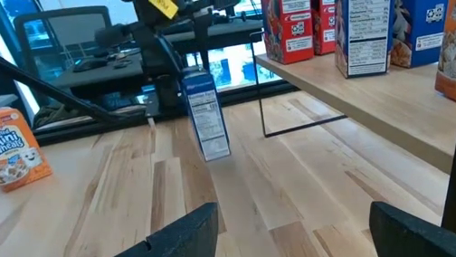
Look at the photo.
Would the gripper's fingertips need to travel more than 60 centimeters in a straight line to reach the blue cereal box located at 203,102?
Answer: no
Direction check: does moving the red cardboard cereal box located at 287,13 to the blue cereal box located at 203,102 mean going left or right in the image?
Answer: left
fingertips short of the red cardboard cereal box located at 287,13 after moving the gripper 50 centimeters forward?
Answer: no
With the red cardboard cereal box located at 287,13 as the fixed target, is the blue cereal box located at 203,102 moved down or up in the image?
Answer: up
